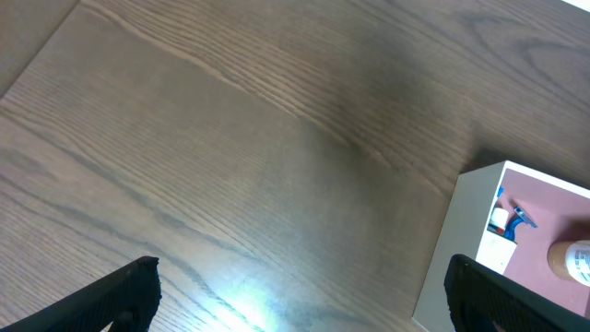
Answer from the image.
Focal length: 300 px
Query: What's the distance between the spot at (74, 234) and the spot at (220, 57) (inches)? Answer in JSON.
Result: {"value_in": 11.8}
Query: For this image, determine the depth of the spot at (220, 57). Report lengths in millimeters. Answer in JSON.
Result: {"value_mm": 419}
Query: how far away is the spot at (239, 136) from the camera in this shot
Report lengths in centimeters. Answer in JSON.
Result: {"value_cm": 39.7}
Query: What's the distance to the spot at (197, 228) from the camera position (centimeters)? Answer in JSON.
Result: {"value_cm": 37.5}
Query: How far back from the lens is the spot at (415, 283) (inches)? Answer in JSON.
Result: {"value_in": 14.3}
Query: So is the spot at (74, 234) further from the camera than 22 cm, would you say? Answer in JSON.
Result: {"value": true}
